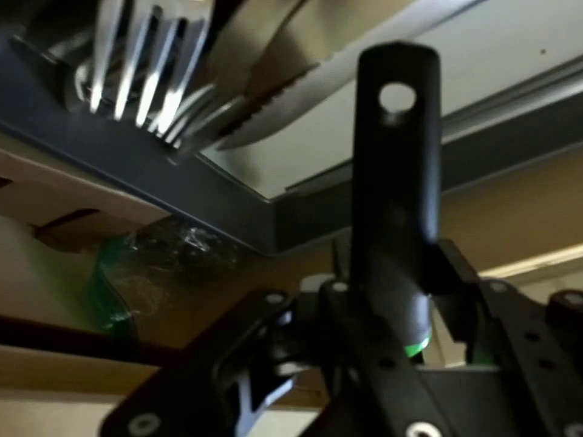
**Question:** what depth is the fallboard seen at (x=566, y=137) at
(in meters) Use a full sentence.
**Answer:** I don't see any fallboard in this image.

